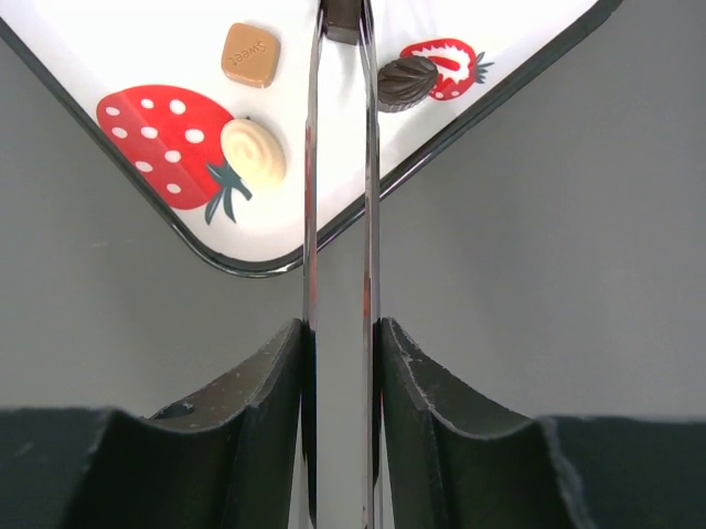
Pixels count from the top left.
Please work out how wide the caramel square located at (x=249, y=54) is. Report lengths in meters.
0.028 meters
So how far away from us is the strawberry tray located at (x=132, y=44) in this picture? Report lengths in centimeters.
21.5 centimeters
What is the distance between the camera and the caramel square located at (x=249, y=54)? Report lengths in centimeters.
21.3 centimeters
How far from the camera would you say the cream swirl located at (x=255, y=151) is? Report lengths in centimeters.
21.9 centimeters
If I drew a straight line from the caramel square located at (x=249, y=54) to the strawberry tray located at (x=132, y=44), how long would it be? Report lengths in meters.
0.060 meters
